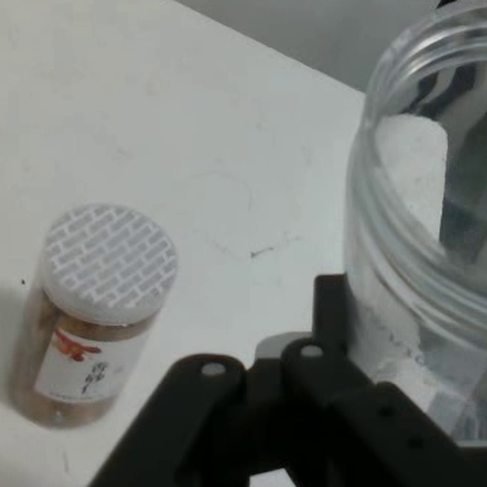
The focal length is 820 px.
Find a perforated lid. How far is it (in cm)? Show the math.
Pixel: (109, 262)
Endpoints: (43, 248), (172, 281)
Size in the image = √((172 − 43)² + (281 − 248)²) = 133 px
True size ≈ 6.1 cm
Depth = focal length × true size ÷ size in the image = 820 × 6.1 ÷ 133 = 37.6 cm
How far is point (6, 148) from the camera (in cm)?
56.9
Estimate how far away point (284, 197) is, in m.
0.655
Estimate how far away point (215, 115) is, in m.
0.686
